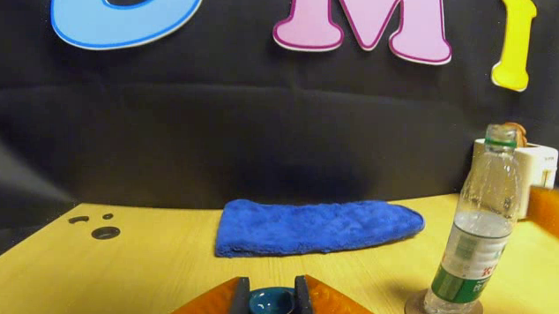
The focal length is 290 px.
Estimate depth: the spot at pixel <383, 124>. Tell me briefly.
=> That's 50.6 cm.
Quick one: depth of the wooden table at <79, 286>? Tell me briefly.
=> 26.0 cm from the camera.
In this image, is the spot at pixel <182, 242> over 20 cm away from the camera?
=> yes
What depth would a depth sensor at the camera report for the blue cloth at <313, 226>? Tell me briefly.
=> About 47.4 cm from the camera.
